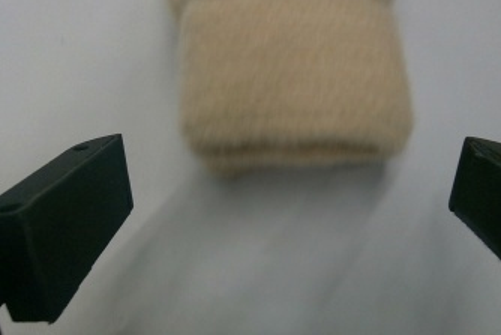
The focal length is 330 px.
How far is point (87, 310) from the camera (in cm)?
10.4
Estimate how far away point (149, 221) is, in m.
0.117
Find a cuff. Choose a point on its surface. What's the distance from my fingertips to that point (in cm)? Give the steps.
Where the fingertips would meet: pixel (299, 173), depth: about 11.2 cm
Cuff: pixel (293, 87), depth: about 9.5 cm
Forward = object depth - fingertip depth = 9.5 - 11.2 = -1.7 cm
Right of the fingertips: about -0.3 cm
Down from the fingertips: about -2.6 cm
Distance = sqrt(forward^2 + right^2 + down^2) = sqrt((-1.7)^2 + (-0.3)^2 + (-2.6)^2) = 3.1 cm
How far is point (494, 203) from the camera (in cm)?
6.9
